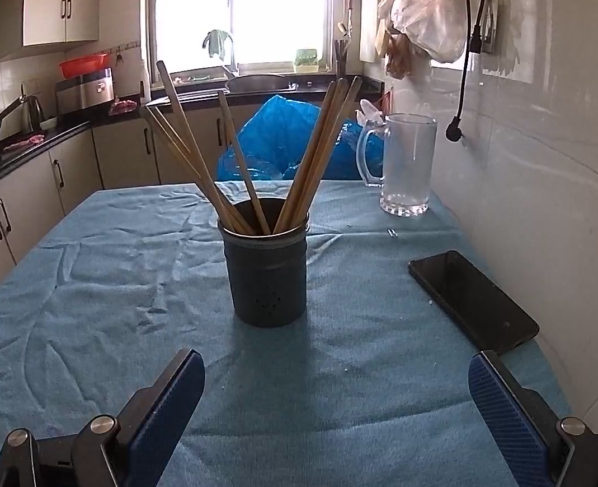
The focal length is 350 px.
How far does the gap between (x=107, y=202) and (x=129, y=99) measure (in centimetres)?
165.7

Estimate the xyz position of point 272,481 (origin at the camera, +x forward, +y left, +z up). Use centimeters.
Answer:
(18.9, 2.2, -15.8)

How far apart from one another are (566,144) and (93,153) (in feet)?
6.154

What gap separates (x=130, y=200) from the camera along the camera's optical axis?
605 millimetres

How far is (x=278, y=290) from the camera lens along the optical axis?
30.3 cm

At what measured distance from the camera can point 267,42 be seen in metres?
1.845

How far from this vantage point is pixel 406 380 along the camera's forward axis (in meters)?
0.259

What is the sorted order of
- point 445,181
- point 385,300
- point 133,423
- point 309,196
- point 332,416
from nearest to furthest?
point 133,423 < point 332,416 < point 309,196 < point 385,300 < point 445,181

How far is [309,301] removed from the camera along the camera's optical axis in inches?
13.95

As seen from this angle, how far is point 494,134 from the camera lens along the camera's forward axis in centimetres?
53.8

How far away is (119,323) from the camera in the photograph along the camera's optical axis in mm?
324

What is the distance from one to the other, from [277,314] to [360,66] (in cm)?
181.7

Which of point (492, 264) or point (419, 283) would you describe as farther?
point (492, 264)

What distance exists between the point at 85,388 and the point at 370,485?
253 mm

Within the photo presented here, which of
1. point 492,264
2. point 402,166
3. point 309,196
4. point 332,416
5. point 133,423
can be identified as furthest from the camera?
point 492,264

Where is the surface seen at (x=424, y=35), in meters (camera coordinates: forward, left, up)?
(0.603, -0.257, 0.452)

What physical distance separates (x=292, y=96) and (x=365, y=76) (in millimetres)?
569

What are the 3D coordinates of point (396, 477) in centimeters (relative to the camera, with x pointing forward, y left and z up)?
(18.5, -6.2, -15.7)

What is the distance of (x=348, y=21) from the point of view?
5.190 feet

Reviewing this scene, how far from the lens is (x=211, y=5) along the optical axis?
1.718 meters

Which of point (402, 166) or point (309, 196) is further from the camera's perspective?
point (402, 166)

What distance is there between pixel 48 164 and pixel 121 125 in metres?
0.438
